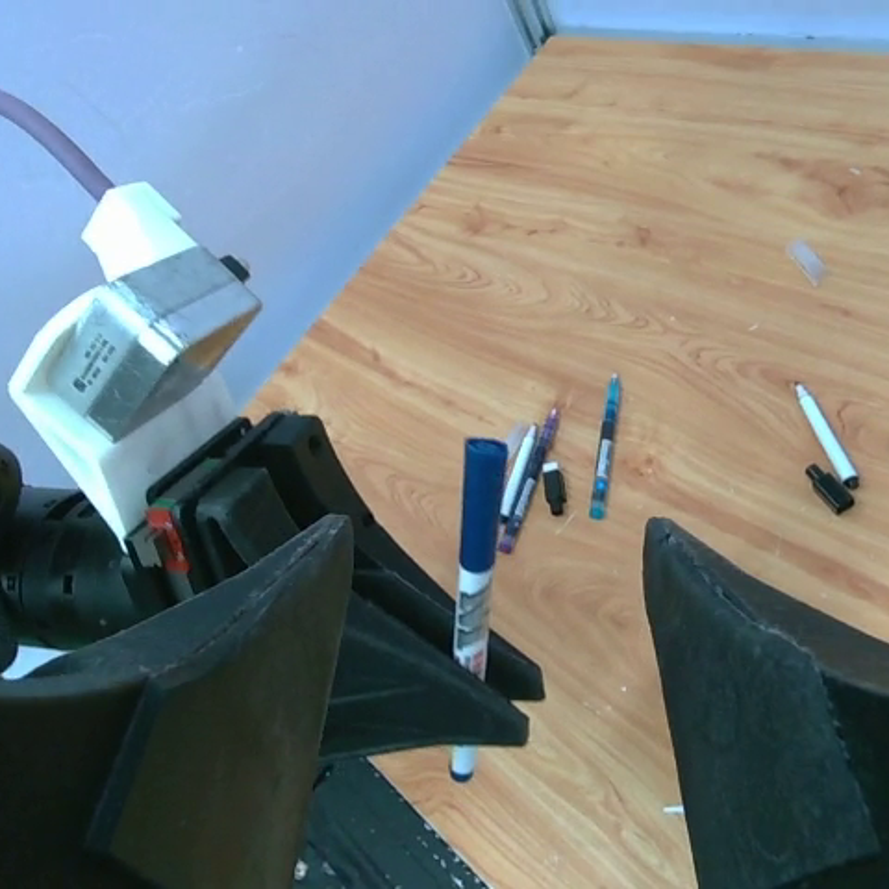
Query: Turned a quarter turn clockwise, would the loose black cap at (830,489) sit above the small black cap at (554,489) in the picture? Answer in JSON.
Result: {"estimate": "no"}
Query: Does `assert z(the white pen at (825,430)) <= z(the capped pen at (480,558))` pass, with z the distance along the camera's optical axis? Answer in JSON.
Result: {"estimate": "no"}
Query: If a depth image from this camera shows near things brighter, would the loose black cap at (830,489) appear darker than the capped pen at (480,558)? Answer in JSON.
Result: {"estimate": "yes"}
Query: Which way would a fan aimed from the white pen at (825,430) at the small black cap at (554,489) push the air, left or right as seen by the camera? Answer in JSON.
Result: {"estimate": "left"}
Query: Which side of the teal pen at (602,443) is the white pen at (825,430) not on, right or left? Answer in JSON.
Result: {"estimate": "left"}
Query: Facing the lens head-on, would the teal pen at (602,443) be off to your left or right? Answer in JSON.
Result: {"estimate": "left"}
